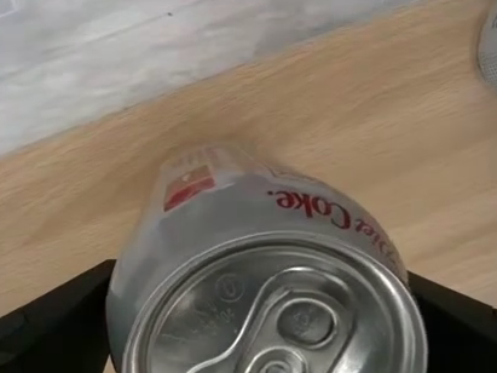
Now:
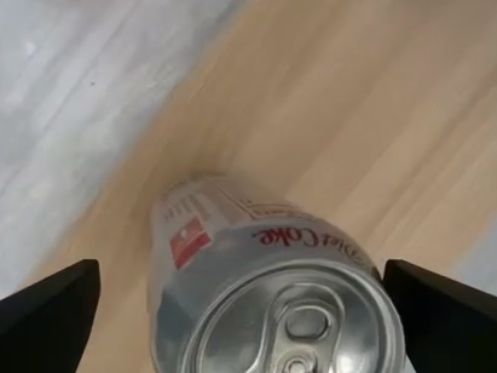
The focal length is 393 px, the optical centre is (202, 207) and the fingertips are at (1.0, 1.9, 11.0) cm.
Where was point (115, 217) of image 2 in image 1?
[129, 139]
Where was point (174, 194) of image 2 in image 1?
[192, 148]
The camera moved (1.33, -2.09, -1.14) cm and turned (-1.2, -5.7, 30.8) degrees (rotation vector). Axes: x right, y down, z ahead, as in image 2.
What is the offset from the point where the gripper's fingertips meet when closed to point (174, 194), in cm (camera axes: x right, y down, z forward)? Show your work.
Same point in image 1: (192, 148)
Lens distortion: small
With the camera's turn undone = (192, 148) rotated by (1.2, 5.7, -30.8) degrees = (198, 143)
Shift in y = 143 - 194 = -51 px
Pixels from centre = 143 - 207 = -64 px
Depth = (focal length * move down - pixels from centre * move ahead) / shift = (393 * (-2.09) - (-64) * (-1.14)) / (-51) = (-821.37 - 72.96) / (-51) = -894.33 / (-51) = 17.5 cm
Right of the camera = (x - centre x) * depth / focal length = (174 - 202) * 17.5 / 393 = -1.2 cm
Down from the camera = (y - centre y) * depth / focal length = (194 - 207) * 17.5 / 393 = -0.6 cm
From the fingertips = (right, down, depth) - fingertips = (-1.2, -0.6, 17.5) - (1.0, 1.9, 11.0) = (-2.2, -2.5, 6.5) cm
Between the fingers? no
